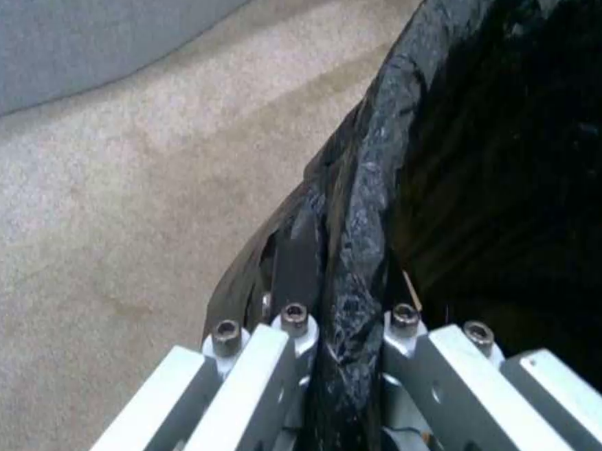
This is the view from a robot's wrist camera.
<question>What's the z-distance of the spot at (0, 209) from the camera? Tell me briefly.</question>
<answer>The camera sees the spot at (0, 209) at a depth of 15.4 inches.</answer>
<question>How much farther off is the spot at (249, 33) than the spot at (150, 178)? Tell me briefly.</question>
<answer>With the spot at (150, 178) set to zero depth, the spot at (249, 33) sits at 6.1 inches.</answer>
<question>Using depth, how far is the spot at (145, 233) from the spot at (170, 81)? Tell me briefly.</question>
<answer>Going straight from the spot at (145, 233) to the spot at (170, 81) covers 7.9 inches.</answer>
